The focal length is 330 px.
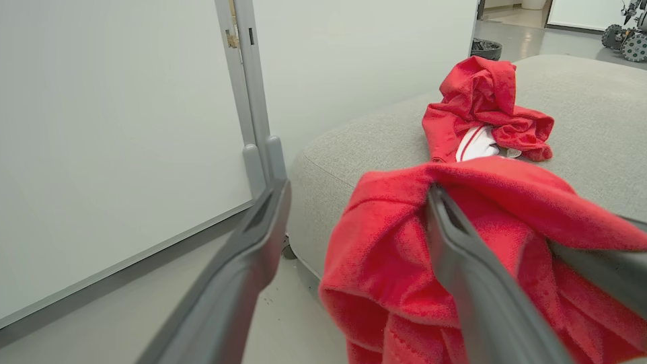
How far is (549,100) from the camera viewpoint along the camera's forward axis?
2.077ft

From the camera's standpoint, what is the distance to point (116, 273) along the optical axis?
0.81 m

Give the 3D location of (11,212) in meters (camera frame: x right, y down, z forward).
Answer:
(-0.525, 0.051, 0.567)

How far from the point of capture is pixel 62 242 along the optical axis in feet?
2.10

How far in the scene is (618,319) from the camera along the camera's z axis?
0.303 ft

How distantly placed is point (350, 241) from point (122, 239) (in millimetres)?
756

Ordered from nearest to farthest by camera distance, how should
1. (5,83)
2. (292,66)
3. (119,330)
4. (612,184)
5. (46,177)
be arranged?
(612,184) → (5,83) → (46,177) → (119,330) → (292,66)

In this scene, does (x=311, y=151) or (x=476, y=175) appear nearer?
(x=476, y=175)

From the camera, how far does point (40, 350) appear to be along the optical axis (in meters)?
0.65

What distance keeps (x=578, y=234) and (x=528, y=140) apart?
428 millimetres

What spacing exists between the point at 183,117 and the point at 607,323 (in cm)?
72.6

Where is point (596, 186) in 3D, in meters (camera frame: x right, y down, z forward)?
(0.357, 0.007, 0.401)

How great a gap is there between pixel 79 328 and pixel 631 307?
2.876ft

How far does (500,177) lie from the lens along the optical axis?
0.09m

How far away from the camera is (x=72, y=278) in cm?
67.6

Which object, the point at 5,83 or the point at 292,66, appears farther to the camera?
the point at 292,66

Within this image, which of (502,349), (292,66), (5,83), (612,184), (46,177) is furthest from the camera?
(292,66)

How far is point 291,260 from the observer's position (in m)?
0.80

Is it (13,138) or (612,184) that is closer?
(612,184)

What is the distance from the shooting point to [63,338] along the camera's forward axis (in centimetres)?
66.9

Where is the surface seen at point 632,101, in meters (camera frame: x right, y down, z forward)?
(0.669, -0.173, 0.645)

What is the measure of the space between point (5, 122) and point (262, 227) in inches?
25.64

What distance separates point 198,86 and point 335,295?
680 mm
